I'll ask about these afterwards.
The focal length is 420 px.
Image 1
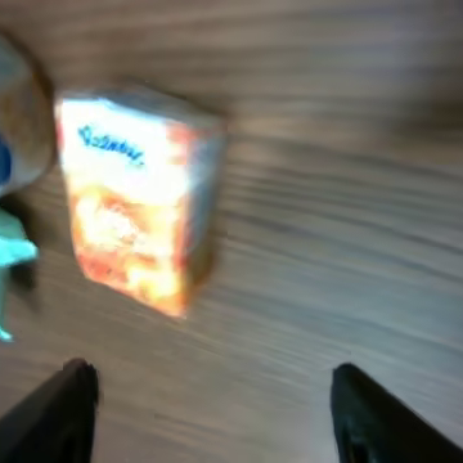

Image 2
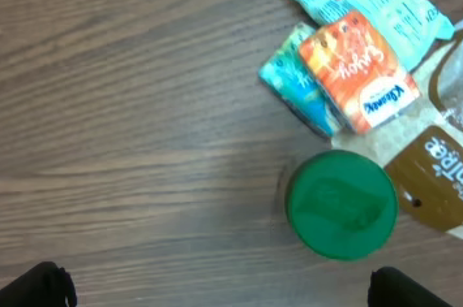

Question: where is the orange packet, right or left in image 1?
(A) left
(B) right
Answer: (A)

